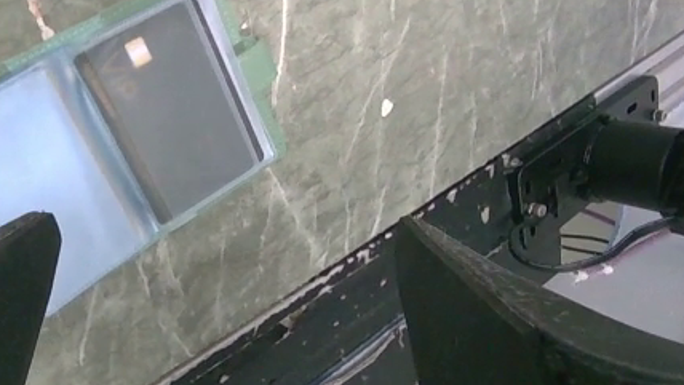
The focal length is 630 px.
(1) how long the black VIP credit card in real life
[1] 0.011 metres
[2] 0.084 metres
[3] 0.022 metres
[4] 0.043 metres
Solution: 2
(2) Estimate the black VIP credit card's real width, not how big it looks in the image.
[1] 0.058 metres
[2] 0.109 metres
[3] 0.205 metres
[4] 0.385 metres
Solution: 1
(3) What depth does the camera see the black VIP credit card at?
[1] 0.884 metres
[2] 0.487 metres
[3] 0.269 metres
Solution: 3
